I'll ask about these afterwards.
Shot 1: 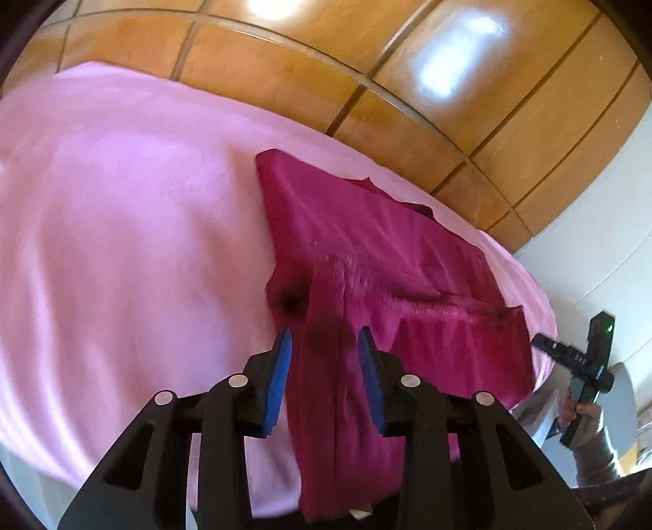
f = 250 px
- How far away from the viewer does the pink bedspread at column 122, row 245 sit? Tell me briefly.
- 12.6 cm from the camera.
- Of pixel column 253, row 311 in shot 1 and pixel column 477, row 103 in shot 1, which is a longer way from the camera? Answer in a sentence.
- I'd go with pixel column 477, row 103 in shot 1.
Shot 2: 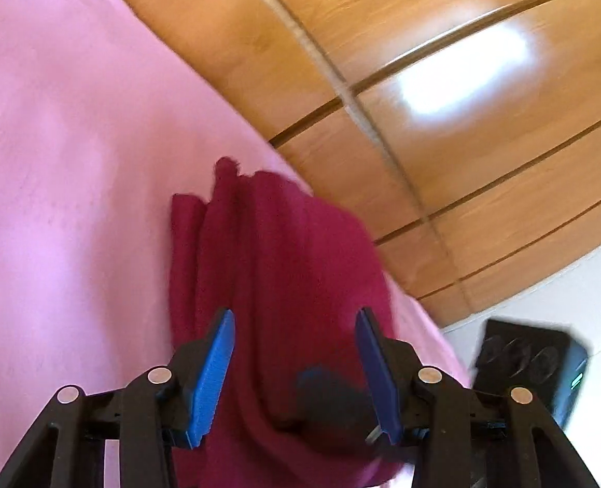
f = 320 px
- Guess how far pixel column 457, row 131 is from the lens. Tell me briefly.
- 56.3 cm, roughly.
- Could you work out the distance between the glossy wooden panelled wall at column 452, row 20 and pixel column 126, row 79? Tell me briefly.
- approx 48.8 cm
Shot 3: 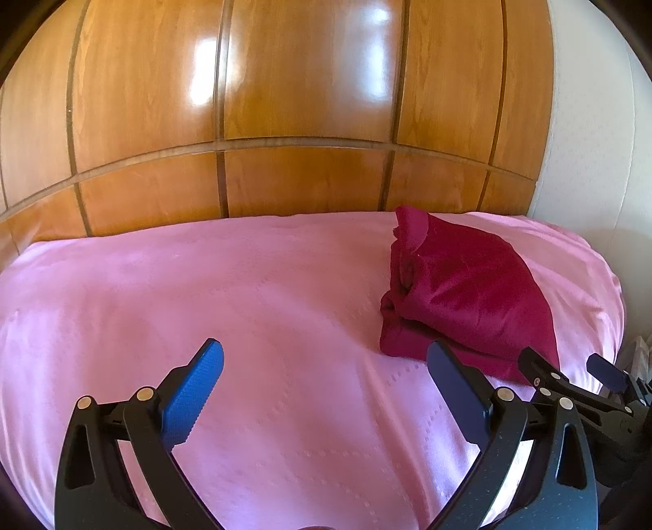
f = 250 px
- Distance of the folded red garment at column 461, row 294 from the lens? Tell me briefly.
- Roughly 19.1 cm.
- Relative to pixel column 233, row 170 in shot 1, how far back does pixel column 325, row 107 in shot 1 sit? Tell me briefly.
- By about 22.5 cm.
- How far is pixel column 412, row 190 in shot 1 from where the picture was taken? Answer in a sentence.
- That's 58.6 cm.
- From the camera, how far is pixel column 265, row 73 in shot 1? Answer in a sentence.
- It's about 37.4 cm away.
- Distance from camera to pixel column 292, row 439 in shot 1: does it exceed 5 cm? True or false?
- True
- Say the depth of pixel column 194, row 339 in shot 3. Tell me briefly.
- Around 22.2 cm.
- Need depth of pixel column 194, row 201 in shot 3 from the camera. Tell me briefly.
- Somewhere near 48.7 cm.
